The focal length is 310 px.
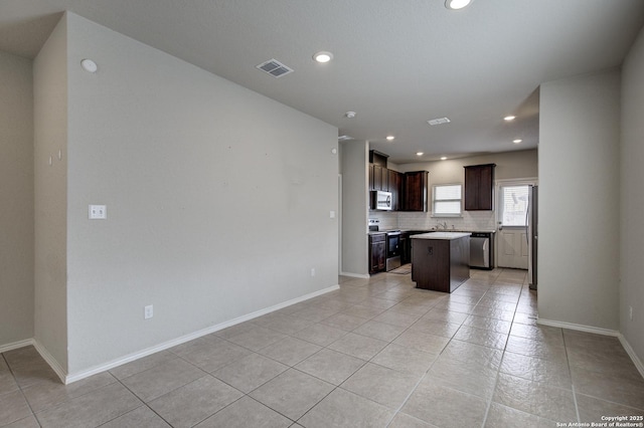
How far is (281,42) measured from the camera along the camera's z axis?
285 cm

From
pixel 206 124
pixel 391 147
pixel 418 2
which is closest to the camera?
pixel 418 2

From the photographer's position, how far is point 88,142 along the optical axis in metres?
2.54

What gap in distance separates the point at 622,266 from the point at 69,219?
5137 millimetres

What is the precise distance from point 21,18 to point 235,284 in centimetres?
303

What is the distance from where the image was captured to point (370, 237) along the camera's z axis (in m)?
6.39

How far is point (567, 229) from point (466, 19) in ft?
8.53

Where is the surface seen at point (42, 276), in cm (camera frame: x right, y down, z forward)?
(-263, 59, 293)

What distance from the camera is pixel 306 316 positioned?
3.96 metres

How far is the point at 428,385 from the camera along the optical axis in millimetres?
2354

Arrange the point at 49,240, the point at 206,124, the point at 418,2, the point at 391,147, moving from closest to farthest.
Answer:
the point at 418,2 → the point at 49,240 → the point at 206,124 → the point at 391,147

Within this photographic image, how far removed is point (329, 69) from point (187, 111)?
157 centimetres

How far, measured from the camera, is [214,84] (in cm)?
351

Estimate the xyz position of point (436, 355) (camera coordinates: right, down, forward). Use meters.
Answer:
(1.05, 1.30, 2.86)

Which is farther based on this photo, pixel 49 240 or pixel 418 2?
pixel 49 240

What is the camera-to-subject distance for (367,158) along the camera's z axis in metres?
6.51

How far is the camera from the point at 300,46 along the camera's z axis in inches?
114

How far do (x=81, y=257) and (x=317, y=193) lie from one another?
128 inches

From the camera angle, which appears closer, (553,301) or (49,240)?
(49,240)

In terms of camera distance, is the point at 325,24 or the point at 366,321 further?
the point at 366,321

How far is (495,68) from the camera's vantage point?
331cm

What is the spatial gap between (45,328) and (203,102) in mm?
2649

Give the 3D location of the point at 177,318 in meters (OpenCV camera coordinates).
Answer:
(-1.46, 1.06, 3.14)
